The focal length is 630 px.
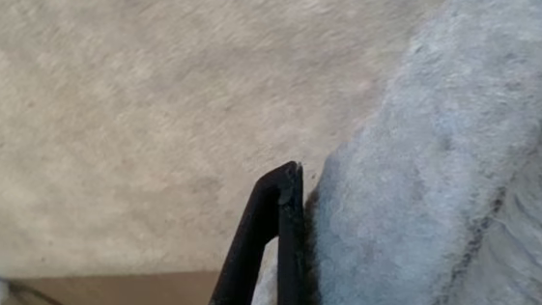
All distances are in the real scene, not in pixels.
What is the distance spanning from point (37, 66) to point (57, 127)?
0.231ft

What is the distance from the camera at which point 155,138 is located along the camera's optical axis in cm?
47.5

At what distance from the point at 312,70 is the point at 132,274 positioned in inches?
17.11

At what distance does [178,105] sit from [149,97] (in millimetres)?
24

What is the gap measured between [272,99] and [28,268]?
615 mm

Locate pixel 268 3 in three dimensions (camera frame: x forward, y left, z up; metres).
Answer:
(0.333, 0.001, 0.076)

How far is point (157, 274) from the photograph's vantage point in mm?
670

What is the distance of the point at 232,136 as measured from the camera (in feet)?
1.408

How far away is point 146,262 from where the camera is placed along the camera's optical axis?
25.81 inches

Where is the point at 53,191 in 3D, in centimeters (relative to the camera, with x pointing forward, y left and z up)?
(62.8, 21.4, -4.0)

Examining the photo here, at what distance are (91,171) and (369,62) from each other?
31.8 cm

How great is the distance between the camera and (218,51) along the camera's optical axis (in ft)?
1.234

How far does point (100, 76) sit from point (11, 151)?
209mm

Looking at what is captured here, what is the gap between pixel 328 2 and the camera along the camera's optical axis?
31.5 cm

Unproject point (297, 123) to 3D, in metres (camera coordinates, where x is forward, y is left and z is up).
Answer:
(0.388, -0.017, 0.017)

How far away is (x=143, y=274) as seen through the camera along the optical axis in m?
0.691

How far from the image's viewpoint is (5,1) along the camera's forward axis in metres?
0.434

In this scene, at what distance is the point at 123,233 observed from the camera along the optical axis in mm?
629
